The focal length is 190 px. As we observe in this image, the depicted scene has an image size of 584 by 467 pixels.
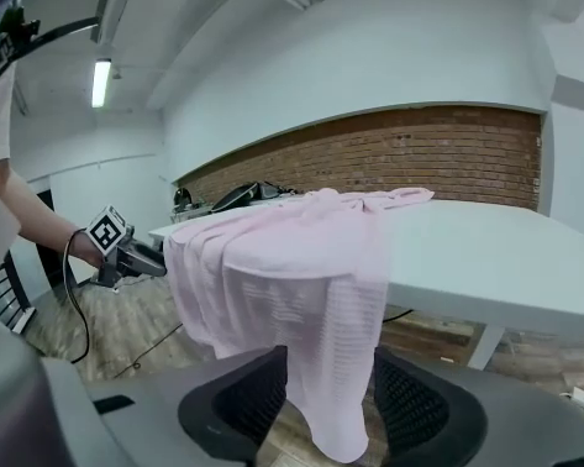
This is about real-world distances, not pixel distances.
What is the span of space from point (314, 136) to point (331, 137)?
7.59 inches

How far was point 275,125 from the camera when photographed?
1879 mm

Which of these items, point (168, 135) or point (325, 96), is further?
point (168, 135)

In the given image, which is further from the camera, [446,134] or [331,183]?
[331,183]

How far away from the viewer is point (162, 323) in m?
1.36

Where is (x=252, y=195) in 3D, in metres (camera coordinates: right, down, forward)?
(-0.349, -0.332, 1.660)

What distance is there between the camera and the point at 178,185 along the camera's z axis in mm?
4055

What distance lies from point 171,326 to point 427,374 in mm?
1758

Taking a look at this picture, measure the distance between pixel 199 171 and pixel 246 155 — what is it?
1.39m

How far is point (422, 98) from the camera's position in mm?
1016

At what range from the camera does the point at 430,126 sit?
1.12m

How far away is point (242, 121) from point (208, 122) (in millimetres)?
849

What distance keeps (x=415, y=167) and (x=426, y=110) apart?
1.532ft

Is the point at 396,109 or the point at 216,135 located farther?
the point at 216,135

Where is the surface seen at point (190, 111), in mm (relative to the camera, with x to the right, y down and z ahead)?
(-1759, -2083, 2860)

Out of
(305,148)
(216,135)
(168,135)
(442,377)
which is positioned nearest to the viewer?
(442,377)

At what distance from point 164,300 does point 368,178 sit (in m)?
2.31

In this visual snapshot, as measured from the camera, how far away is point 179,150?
3387 mm

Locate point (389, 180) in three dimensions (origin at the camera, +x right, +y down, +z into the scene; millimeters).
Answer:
(807, -468, 1433)

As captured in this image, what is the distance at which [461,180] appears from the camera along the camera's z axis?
1.06 metres

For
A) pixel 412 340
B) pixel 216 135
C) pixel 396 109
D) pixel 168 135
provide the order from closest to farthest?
pixel 412 340
pixel 396 109
pixel 216 135
pixel 168 135

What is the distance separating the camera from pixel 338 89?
4.562 feet

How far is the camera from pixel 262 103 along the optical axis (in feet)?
6.27
